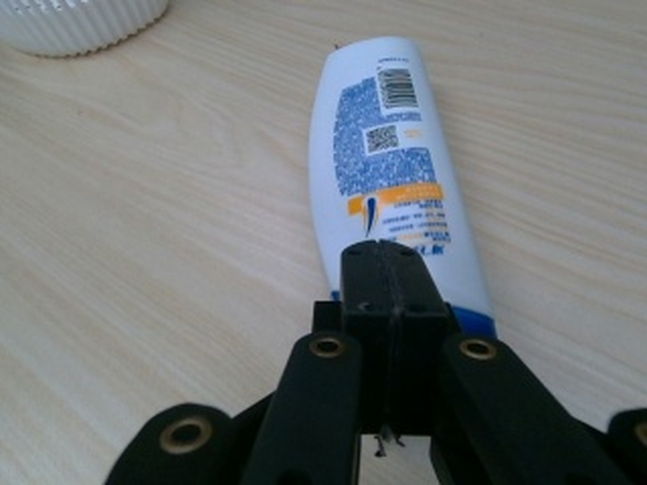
Question: Give me the depth of the point at (23, 261).
Answer: 20.9 cm

Question: Which of these two is further from the camera: the point at (57, 63), the point at (496, 126)?
Answer: the point at (57, 63)

Question: I'm trying to tell which is farther from the camera, the point at (146, 241) or the point at (451, 364).
Answer: the point at (146, 241)

Question: Where along the depth axis is the point at (645, 104), counting from the camera?
Answer: 21.6 cm

Question: I want to know how far the point at (19, 227) is from the camera.
Answer: 22.1 cm

Question: Distance of the point at (23, 261) relative to the point at (19, 227)?
Answer: 2.3 cm

Question: Work out how far the point at (146, 241) is from the point at (57, 63).
Answer: 17.7 cm

Question: Estimate the real-world distance between the point at (451, 364) and the point at (496, 126).
Answer: 18.5 cm

